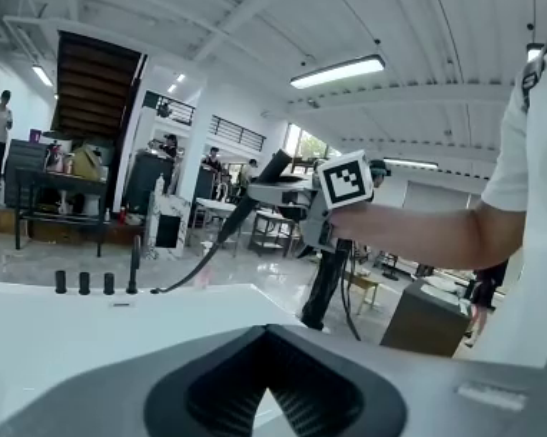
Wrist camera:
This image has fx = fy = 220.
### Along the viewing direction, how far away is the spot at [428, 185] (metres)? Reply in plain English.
From the viewpoint of this photo, the spot at [428, 185] is 4.703 metres away.

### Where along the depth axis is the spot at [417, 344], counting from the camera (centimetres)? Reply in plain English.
From where the picture was taken, the spot at [417, 344] is about 120.4 centimetres away.

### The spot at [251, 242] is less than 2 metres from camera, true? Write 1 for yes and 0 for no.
0

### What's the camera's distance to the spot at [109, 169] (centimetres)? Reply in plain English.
From where the picture was taken, the spot at [109, 169] is about 303.5 centimetres away.

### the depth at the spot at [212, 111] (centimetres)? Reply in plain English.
The z-distance from the camera to the spot at [212, 111] is 301.5 centimetres.

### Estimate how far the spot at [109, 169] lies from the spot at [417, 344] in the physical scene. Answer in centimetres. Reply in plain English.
The vector from the spot at [417, 344] to the spot at [109, 169] has a length of 448.1 centimetres.

